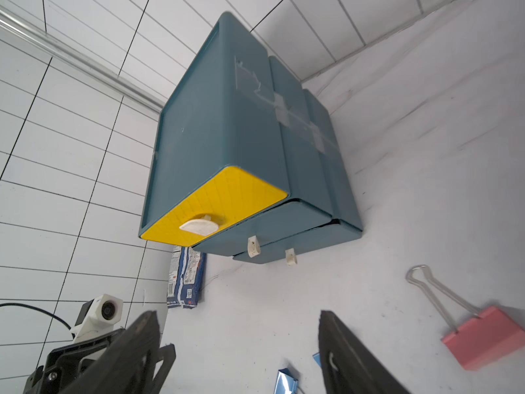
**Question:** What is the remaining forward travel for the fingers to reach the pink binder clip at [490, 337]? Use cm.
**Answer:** 5.3 cm.

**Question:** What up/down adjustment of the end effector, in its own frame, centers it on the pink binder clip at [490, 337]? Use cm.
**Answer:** Down 8.9 cm.

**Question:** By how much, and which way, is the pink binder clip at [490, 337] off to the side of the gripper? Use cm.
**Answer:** Right 20.6 cm.

